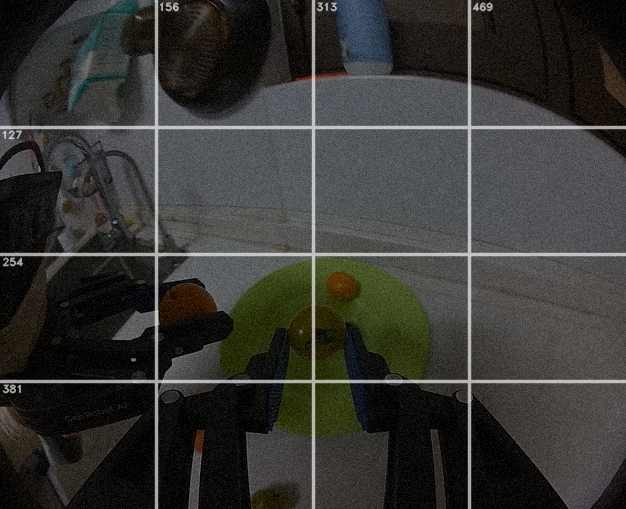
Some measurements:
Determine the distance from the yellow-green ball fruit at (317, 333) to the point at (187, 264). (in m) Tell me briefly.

Estimated: 0.364 meters.

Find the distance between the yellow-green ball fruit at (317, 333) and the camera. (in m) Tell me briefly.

It's 0.108 meters away.

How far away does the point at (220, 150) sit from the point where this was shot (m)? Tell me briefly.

About 0.323 meters.

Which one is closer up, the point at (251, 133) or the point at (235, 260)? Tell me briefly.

The point at (251, 133) is the nearer one.

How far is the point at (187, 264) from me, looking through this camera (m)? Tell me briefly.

Close to 0.387 meters.

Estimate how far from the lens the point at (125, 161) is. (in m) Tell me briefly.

0.441 meters.

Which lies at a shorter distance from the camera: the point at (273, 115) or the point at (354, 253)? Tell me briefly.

The point at (273, 115), by the look of it.

